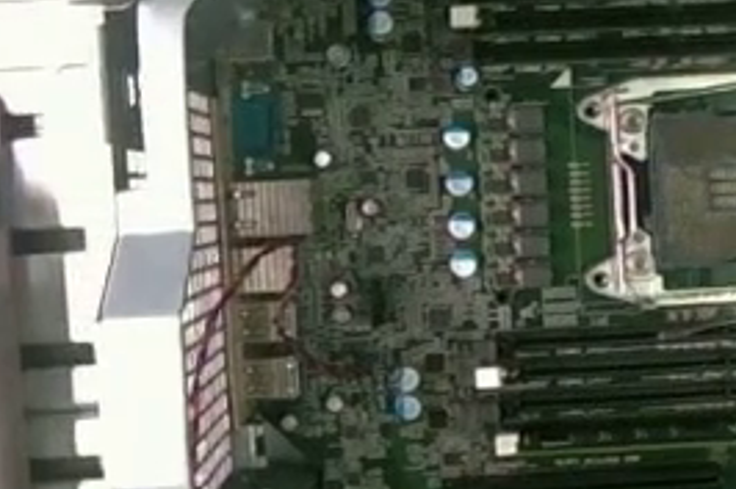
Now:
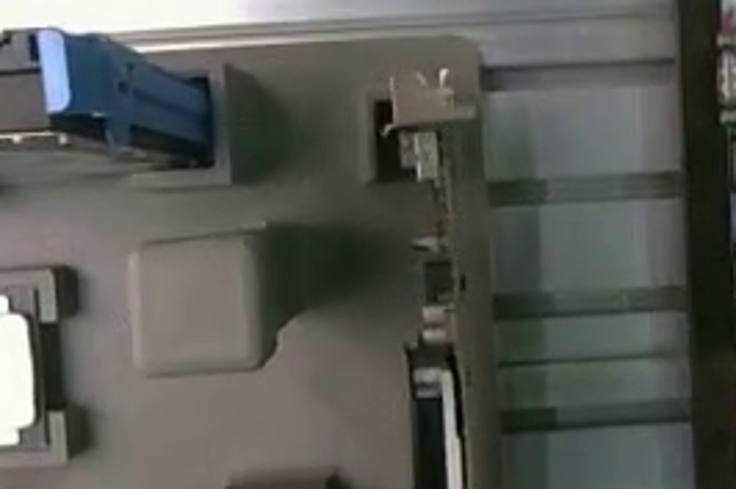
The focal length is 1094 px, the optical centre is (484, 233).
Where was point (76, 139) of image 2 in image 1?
out of view
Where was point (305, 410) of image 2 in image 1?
out of view
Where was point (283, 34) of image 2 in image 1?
out of view
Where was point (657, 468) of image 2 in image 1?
out of view
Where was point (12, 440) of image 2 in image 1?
out of view
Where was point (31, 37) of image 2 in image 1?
out of view
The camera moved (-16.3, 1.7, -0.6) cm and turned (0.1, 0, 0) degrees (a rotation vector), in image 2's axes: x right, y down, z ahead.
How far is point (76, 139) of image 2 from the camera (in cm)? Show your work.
Same point in image 1: out of view, so can't triangulate
Depth by eye ≈ 23.3 cm
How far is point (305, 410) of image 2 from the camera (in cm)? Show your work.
Same point in image 1: out of view, so can't triangulate
Depth by eye ≈ 37.4 cm
